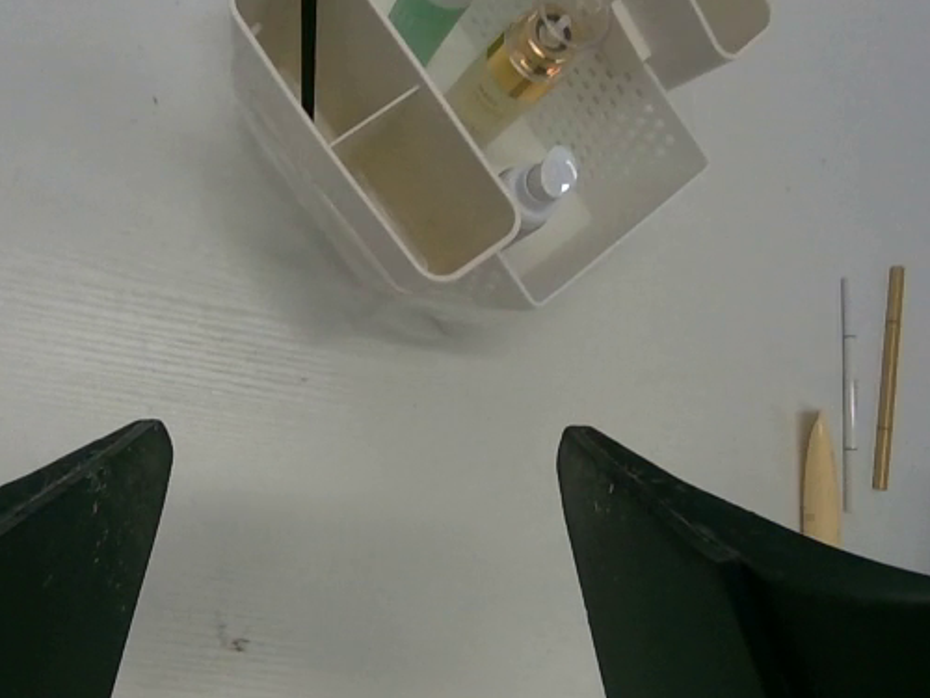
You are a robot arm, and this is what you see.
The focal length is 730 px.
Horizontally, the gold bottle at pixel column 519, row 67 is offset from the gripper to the right.
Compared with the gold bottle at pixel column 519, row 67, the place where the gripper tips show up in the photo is lower.
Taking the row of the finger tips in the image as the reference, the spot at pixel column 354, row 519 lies below it.
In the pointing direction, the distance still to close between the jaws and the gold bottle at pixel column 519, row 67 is 22.1 centimetres.
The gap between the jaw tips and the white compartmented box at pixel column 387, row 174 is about 19.4 centimetres.
